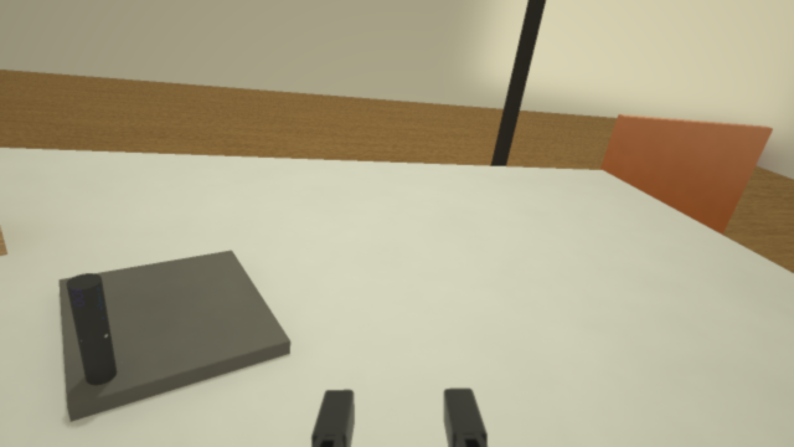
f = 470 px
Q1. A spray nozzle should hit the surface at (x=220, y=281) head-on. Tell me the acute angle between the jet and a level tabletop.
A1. About 90°

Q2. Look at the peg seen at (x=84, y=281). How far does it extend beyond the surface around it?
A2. About 0.06 m

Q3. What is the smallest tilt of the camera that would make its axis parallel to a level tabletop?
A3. About 25°

